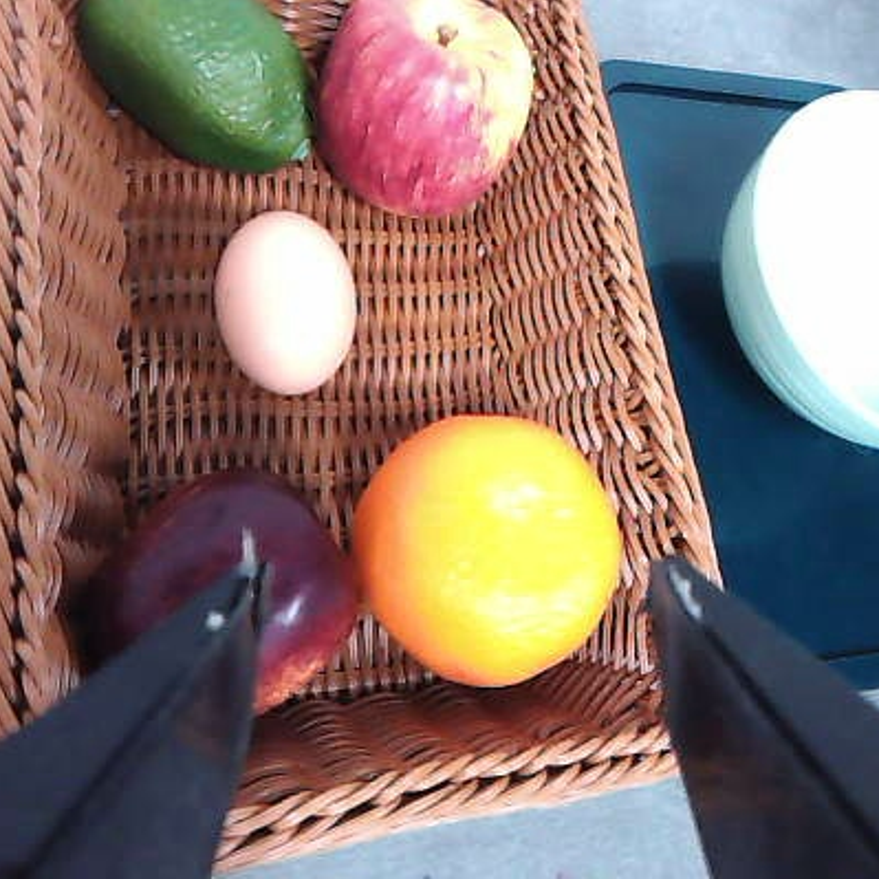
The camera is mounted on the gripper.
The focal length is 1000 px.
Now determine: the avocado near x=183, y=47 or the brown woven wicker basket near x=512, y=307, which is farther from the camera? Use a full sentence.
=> Of the avocado near x=183, y=47 and the brown woven wicker basket near x=512, y=307, the one with the larger depth is the brown woven wicker basket.
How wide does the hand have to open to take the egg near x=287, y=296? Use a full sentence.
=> To fit around the egg near x=287, y=296, the fingers should spread 4.3cm.
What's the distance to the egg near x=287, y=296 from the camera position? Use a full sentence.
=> The egg near x=287, y=296 has a depth from the camera of 30.1cm.
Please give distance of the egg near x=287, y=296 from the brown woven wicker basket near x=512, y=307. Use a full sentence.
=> The Euclidean distance from the egg near x=287, y=296 to the brown woven wicker basket near x=512, y=307 measures 9.3cm.
